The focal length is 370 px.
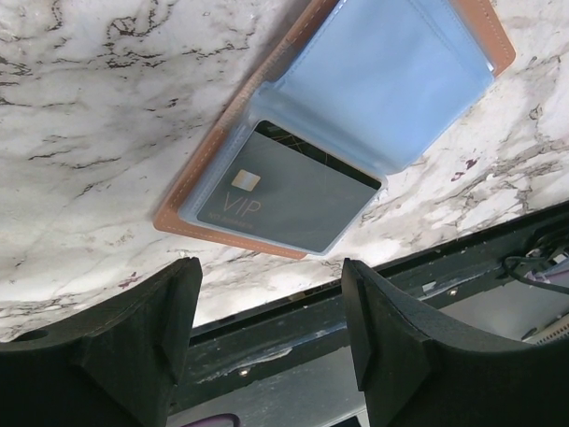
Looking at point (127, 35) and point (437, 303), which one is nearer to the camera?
point (127, 35)

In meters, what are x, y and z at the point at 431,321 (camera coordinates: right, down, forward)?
(0.034, 0.025, 0.083)

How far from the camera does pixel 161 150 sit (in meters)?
0.148

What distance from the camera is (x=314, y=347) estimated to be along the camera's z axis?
372mm

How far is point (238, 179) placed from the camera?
0.512 ft

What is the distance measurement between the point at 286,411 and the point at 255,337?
0.289 m

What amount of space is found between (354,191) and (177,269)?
0.102 m

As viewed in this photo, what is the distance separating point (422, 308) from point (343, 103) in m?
0.089

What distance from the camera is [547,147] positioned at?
261 mm

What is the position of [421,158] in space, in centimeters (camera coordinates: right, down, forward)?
(8.1, -3.3, 21.6)

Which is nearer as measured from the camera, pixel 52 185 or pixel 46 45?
pixel 46 45

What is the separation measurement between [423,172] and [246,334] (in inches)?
7.42

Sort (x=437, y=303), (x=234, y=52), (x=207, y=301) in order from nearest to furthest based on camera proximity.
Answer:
(x=234, y=52)
(x=207, y=301)
(x=437, y=303)

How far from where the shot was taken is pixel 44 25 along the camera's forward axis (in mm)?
105

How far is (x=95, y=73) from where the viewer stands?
119 millimetres

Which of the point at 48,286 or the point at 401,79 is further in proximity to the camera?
the point at 48,286

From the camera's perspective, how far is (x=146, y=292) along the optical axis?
103 millimetres

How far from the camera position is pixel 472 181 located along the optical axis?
0.844 feet

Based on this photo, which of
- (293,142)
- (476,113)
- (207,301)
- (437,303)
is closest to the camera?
(293,142)

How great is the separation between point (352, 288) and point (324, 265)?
13.1 centimetres

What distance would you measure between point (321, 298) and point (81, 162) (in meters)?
0.222

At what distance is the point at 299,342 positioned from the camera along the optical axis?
0.349 meters

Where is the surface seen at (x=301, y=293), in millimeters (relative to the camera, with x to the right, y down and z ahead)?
(13, 63, 287)
